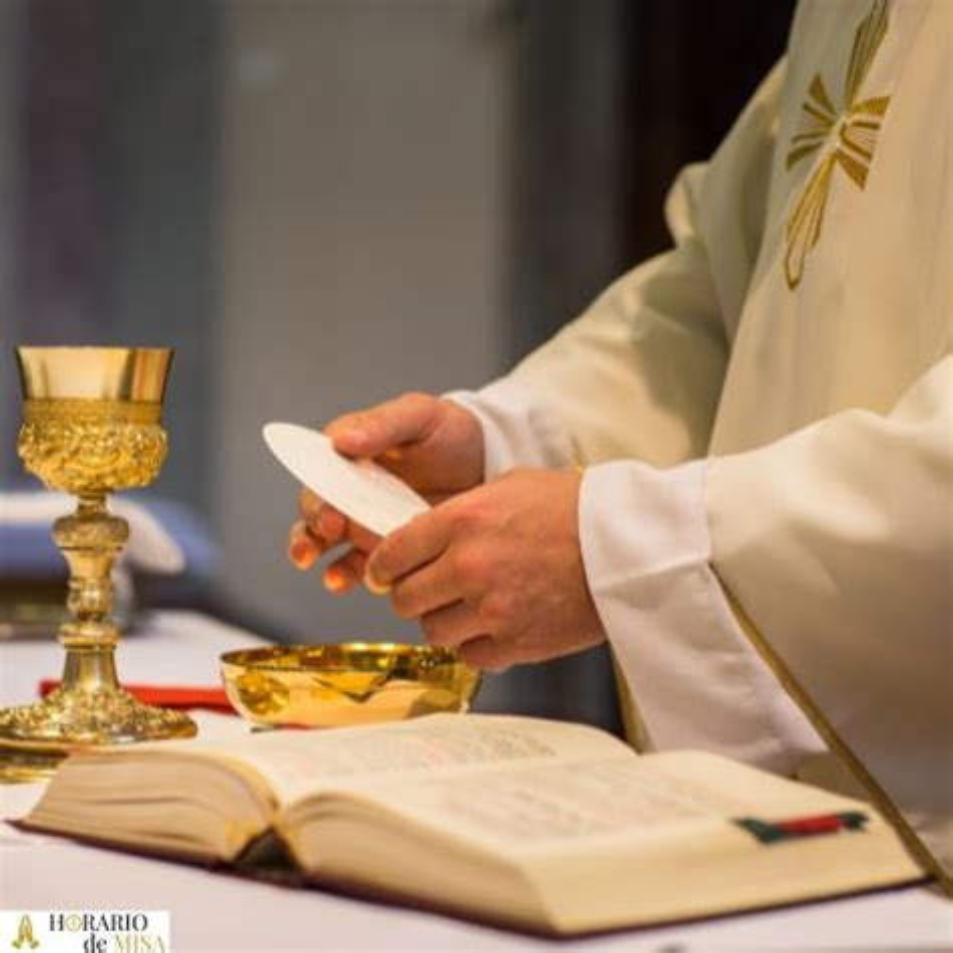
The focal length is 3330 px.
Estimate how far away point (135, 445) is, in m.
1.725
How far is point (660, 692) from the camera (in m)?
1.722
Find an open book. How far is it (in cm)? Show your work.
Position in the image: (485, 819)
Endpoints: (51, 789), (907, 855)
Size in the image = √((907 - 51)² + (855 - 789)²) = 859 px
Real size ≈ 37.0 cm
Depth = focal length · real size / size in the image = 3330 · 37.0 / 859 = 143.4 cm
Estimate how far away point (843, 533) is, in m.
1.653
